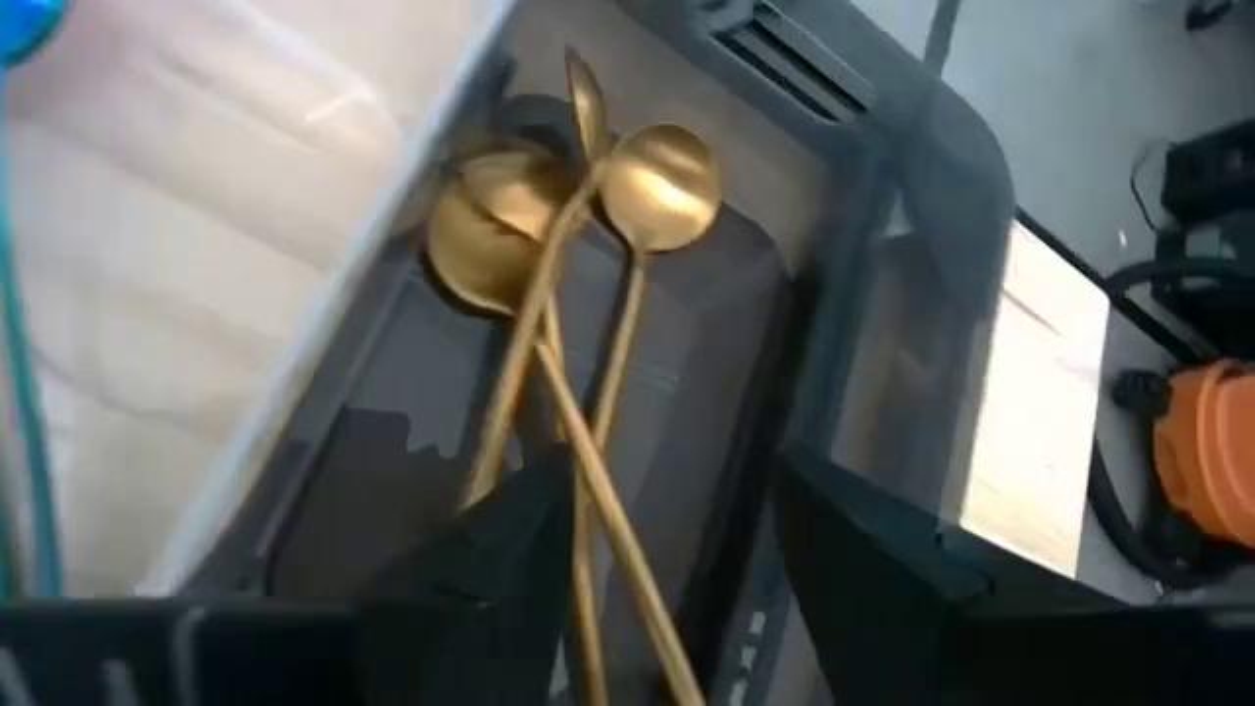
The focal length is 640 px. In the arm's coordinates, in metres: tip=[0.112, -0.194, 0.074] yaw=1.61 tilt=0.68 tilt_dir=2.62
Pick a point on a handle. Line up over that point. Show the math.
Handle: pixel (595, 477)
Going straight down, the gripper lands at: (546, 472)
Offset right in the picture: about 0.004 m
Offset up in the picture: about -0.002 m
Picture right, in the arm's axes = (cos(yaw), sin(yaw)) = (cos(1.61), sin(1.61)) = (-0.039, 0.999)
Picture up, in the arm's axes = (-sin(yaw), cos(yaw)) = (-0.999, -0.039)
Move = offset right * picture right + offset up * picture up = 0.004 * (-0.039, 0.999) + (-0.002) * (-0.999, -0.039) = (0.002, 0.004) m
Goal = tip + move = (0.112, -0.194) + (0.002, 0.004) = (0.114, -0.190) m
Length of the move = sqrt(0.002^2 + 0.004^2) = 0.004 m
Lined up already (within 0.02 m)? 0.004 < 0.02, so yes
